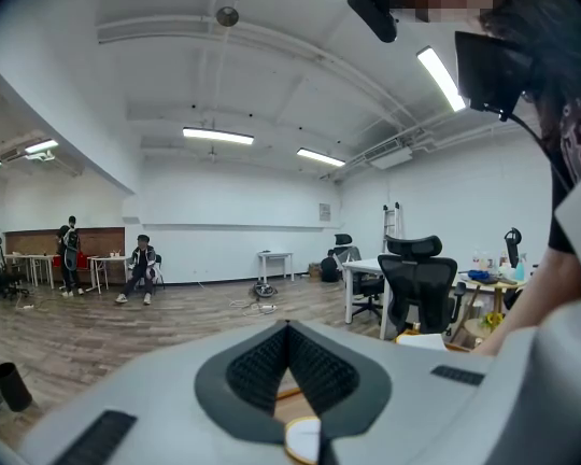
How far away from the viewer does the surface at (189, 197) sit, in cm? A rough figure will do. 350 cm
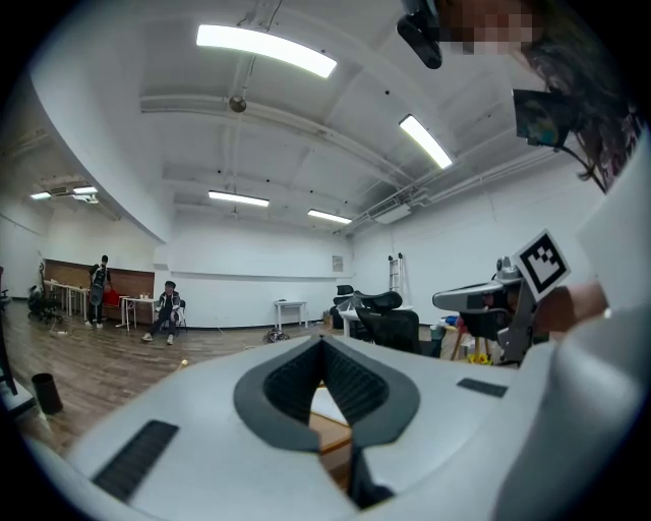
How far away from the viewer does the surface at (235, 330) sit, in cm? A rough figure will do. 352 cm
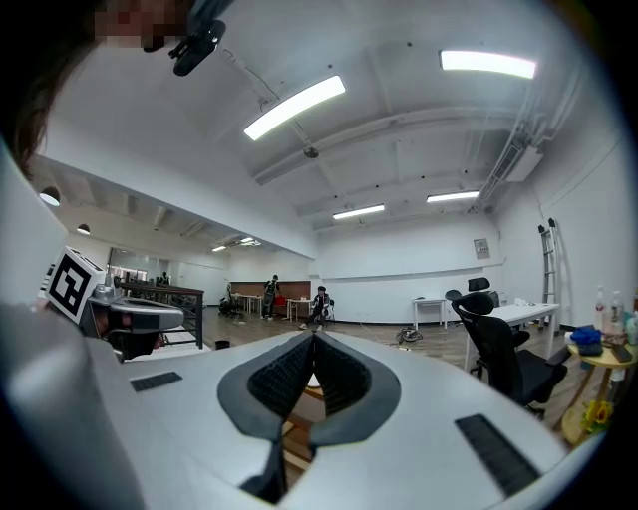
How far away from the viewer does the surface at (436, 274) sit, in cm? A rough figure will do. 353 cm
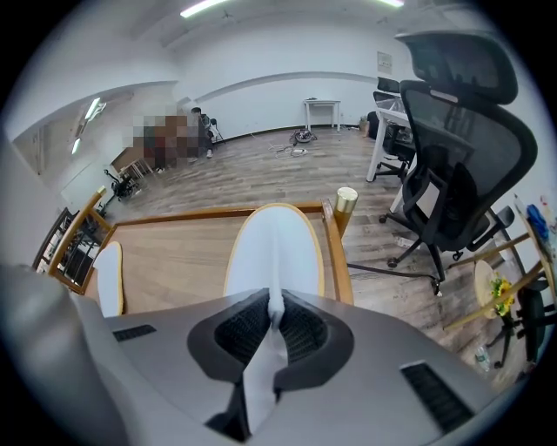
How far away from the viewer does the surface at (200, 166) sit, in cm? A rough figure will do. 241 cm
